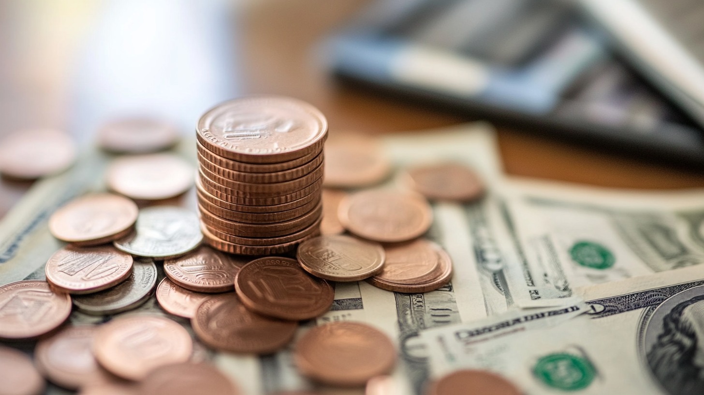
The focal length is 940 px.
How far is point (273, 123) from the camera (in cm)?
17.1
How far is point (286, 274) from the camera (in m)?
0.165
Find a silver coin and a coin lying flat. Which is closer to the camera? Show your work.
Silver coin: at (163, 234), depth ~ 17.6 cm
Coin lying flat: at (344, 353), depth ~ 15.1 cm
Comparison: 15.1 < 17.6
Answer: coin lying flat
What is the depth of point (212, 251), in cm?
17.2
